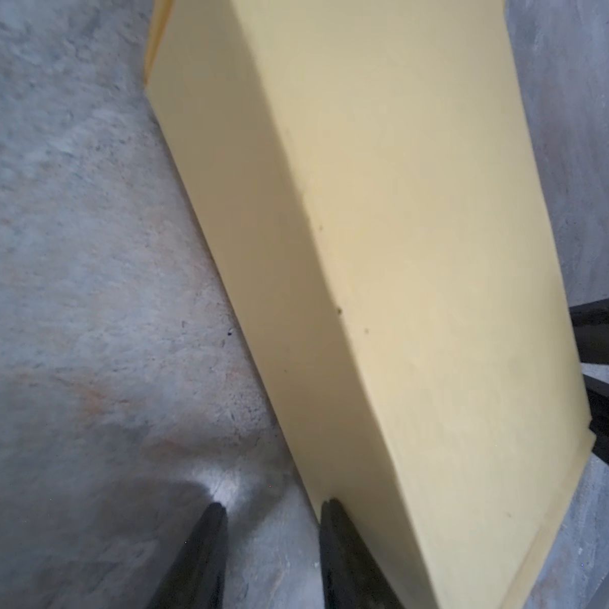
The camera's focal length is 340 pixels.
Up/down (gripper camera) from the gripper's centerline to the yellow rectangular paper box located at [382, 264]: Up
end effector to the yellow rectangular paper box axial: 0.011 m
lateral move to align with the yellow rectangular paper box: Right: 0.025 m
